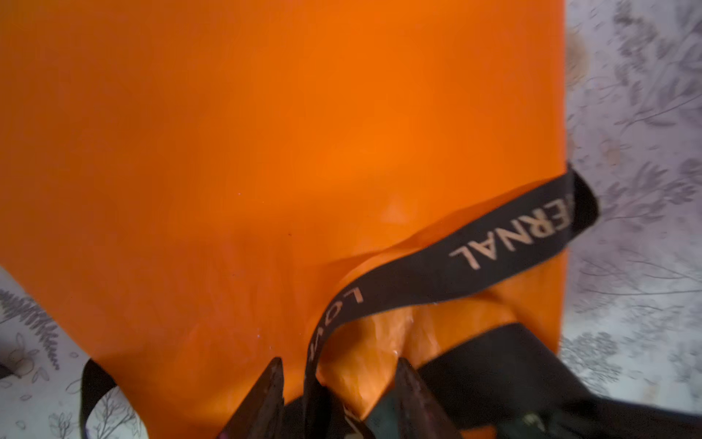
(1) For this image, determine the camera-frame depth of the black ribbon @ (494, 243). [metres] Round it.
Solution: 0.10 m
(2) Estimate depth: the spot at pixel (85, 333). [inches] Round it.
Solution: 5 in
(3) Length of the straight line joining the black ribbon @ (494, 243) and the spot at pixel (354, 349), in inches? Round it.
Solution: 3 in
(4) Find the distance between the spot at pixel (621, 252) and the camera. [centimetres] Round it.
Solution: 16 cm
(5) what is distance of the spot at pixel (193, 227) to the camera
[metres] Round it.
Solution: 0.12 m
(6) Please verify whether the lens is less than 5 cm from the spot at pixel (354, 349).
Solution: No
